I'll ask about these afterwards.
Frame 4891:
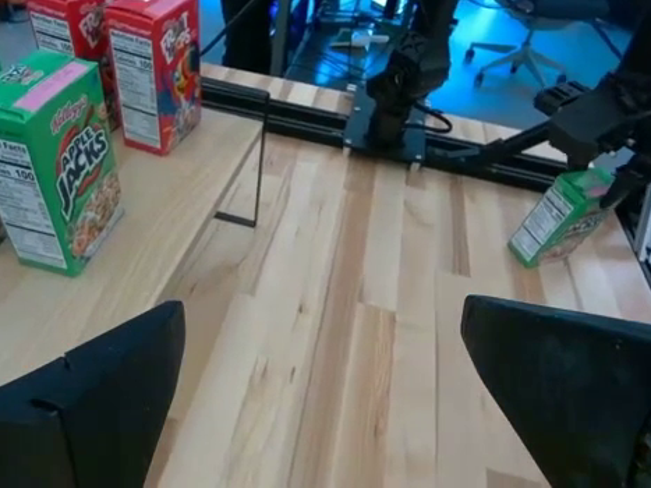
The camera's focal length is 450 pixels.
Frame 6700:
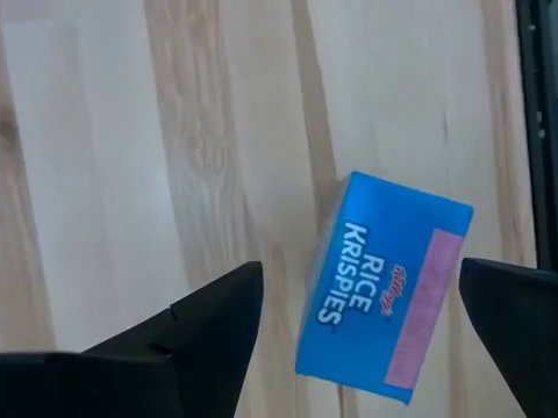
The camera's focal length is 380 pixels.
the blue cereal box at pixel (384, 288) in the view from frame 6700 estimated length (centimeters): 7.4
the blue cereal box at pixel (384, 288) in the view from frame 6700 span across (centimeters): 4.5
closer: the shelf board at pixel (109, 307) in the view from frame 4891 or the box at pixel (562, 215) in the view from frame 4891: shelf board
